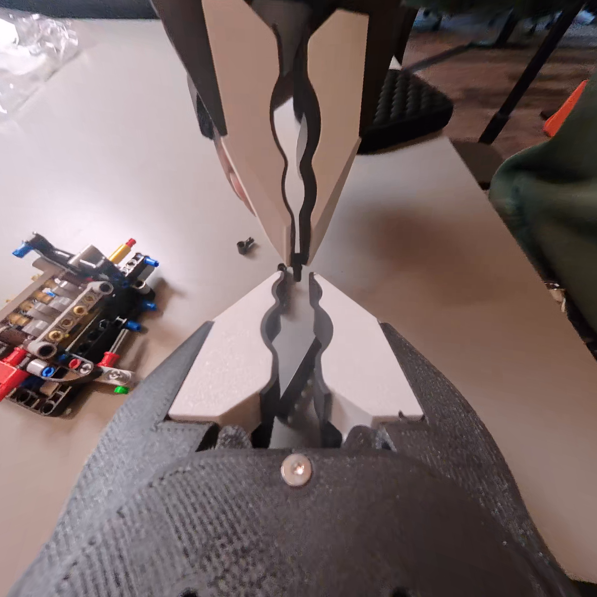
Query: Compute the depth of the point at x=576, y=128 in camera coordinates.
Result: 21.1 centimeters
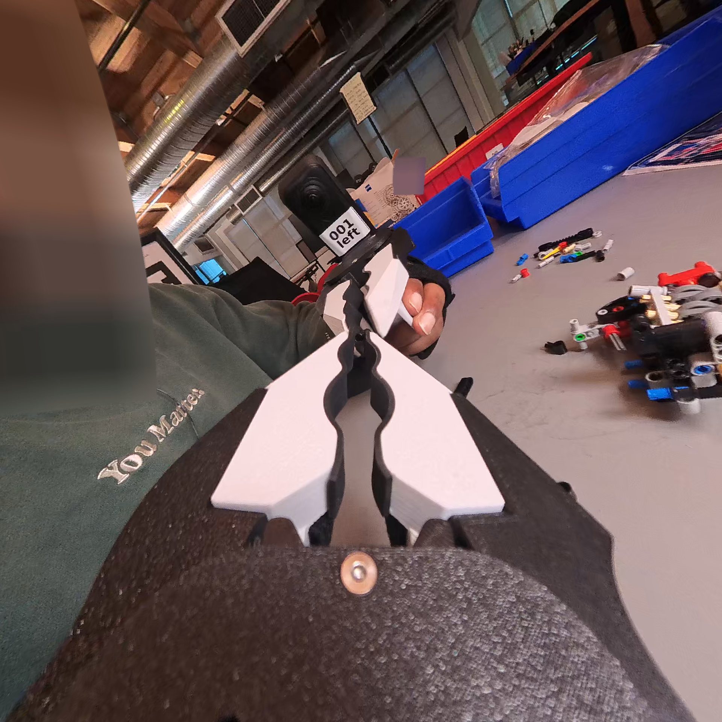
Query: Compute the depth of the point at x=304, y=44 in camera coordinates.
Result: 444.9 centimeters
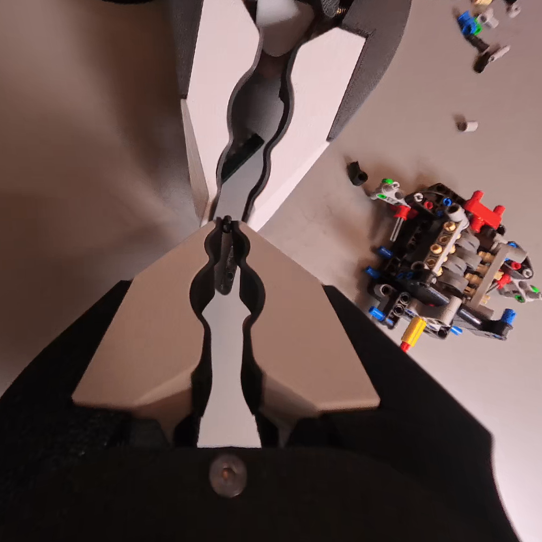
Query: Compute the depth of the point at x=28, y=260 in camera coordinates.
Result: 17.2 centimeters
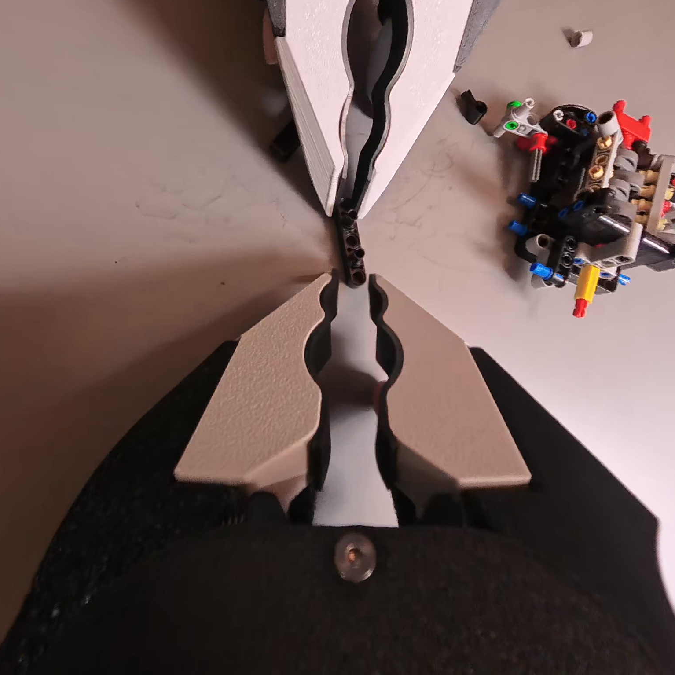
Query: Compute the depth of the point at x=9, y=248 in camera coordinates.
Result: 13.5 centimeters
